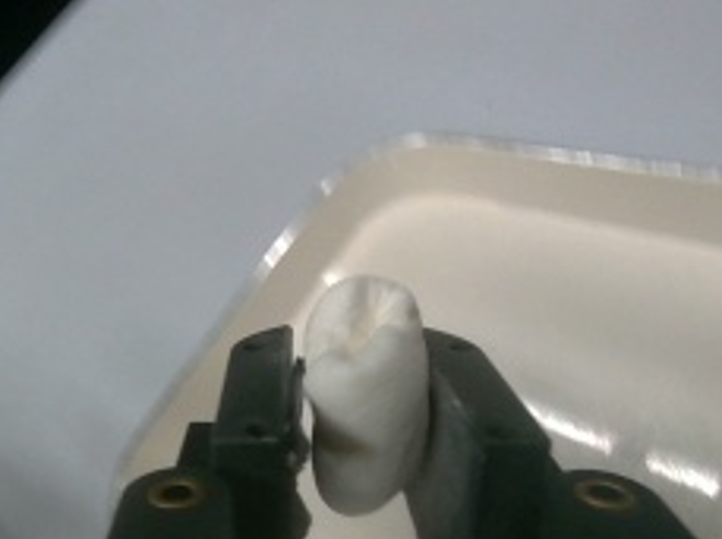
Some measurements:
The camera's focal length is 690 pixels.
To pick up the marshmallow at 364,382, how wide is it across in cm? 1.6
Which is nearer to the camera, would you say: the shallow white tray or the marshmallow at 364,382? marshmallow
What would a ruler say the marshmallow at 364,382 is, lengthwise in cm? 3.2
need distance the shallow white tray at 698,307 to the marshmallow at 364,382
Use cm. 11.4
